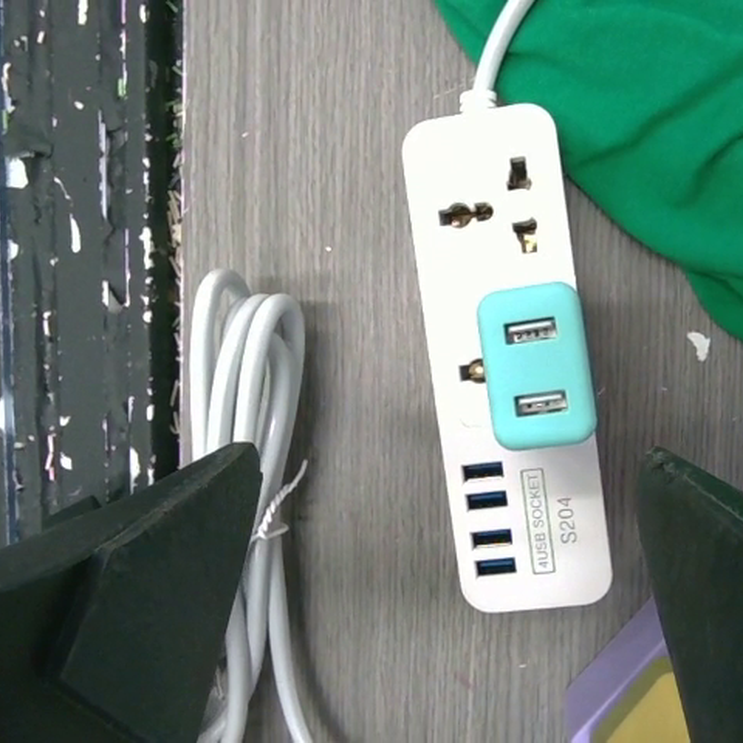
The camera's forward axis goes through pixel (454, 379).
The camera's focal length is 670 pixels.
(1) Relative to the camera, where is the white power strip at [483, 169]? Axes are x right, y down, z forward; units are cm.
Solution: (0.9, -6.5, 20.6)
